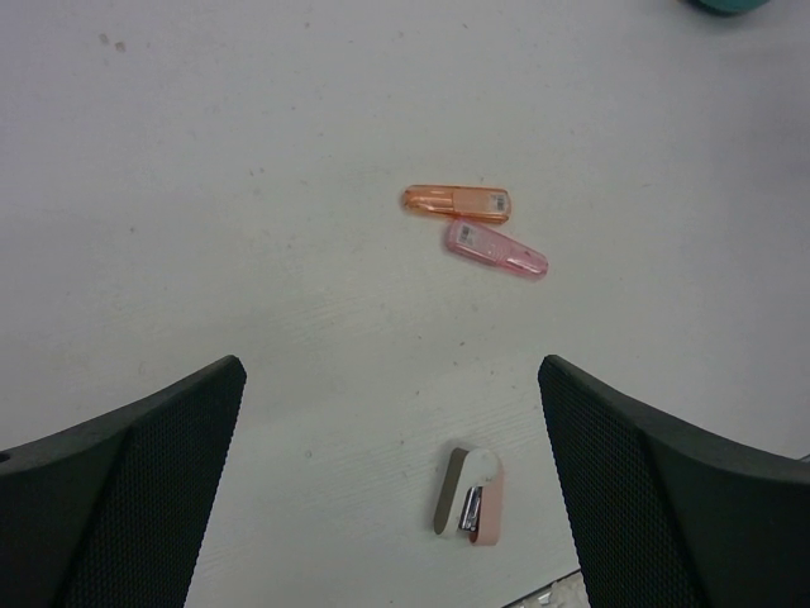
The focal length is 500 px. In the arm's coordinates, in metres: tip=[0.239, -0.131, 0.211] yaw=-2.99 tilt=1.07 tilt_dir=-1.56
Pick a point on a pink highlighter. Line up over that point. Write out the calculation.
Pink highlighter: pixel (471, 240)
Spot straight below the gripper: (326, 403)
Offset right in the image ≈ 0.102 m
Offset up in the image ≈ 0.120 m
Image right, in the arm's axes = (cos(yaw), sin(yaw)) = (cos(-2.99), sin(-2.99)) = (-0.989, -0.151)
Image up, in the arm's axes = (-sin(yaw), cos(yaw)) = (0.151, -0.989)
Move = offset right · image right + offset up · image up = 0.102 · (-0.989, -0.151) + 0.120 · (0.151, -0.989) = (-0.083, -0.134) m
Goal = tip + move = (0.239, -0.131) + (-0.083, -0.134) = (0.156, -0.265) m
Distance to move = √((-0.083)² + (-0.134)²) = 0.158 m
Lined up before moving (within 0.02 m)? 0.158 ≥ 0.02, so no
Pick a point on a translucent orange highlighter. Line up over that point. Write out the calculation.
Translucent orange highlighter: pixel (457, 202)
Spot straight below the gripper: (326, 403)
Offset right in the image ≈ 0.092 m
Offset up in the image ≈ 0.150 m
Image right, in the arm's axes = (cos(yaw), sin(yaw)) = (cos(-2.99), sin(-2.99)) = (-0.989, -0.151)
Image up, in the arm's axes = (-sin(yaw), cos(yaw)) = (0.151, -0.989)
Move = offset right · image right + offset up · image up = 0.092 · (-0.989, -0.151) + 0.150 · (0.151, -0.989) = (-0.068, -0.162) m
Goal = tip + move = (0.239, -0.131) + (-0.068, -0.162) = (0.171, -0.293) m
Distance to move = √((-0.068)² + (-0.162)²) = 0.176 m
Lined up before moving (within 0.02 m)? 0.176 ≥ 0.02, so no
